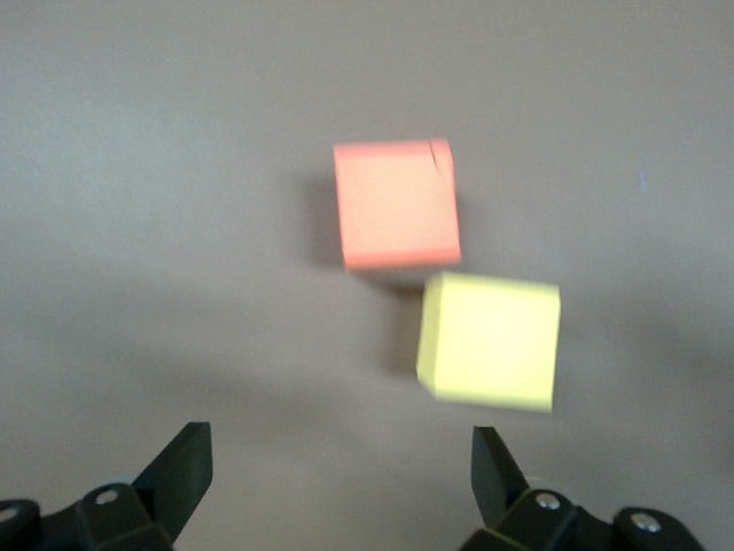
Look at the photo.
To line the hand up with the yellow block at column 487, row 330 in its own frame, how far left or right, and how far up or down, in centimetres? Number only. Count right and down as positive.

[7, -3]

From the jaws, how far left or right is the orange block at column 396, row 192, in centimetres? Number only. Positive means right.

2

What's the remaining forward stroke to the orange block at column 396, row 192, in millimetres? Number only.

75

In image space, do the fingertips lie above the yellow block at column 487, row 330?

no

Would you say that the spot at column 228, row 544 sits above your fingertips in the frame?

no

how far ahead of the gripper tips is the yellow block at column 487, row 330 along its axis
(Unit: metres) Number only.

0.07

